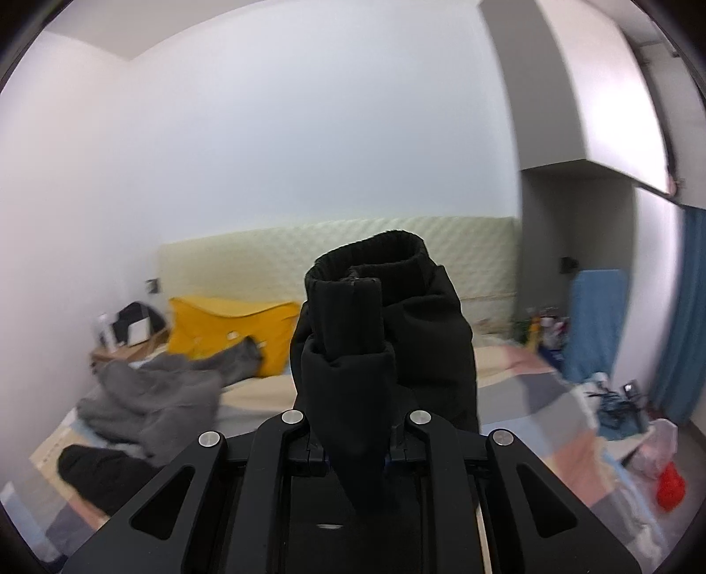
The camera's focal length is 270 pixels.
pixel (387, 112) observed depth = 97.2 centimeters
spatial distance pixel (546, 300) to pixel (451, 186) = 71.9 centimeters
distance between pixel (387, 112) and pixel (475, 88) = 47.3 centimeters
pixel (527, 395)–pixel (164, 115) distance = 201.4 centimeters
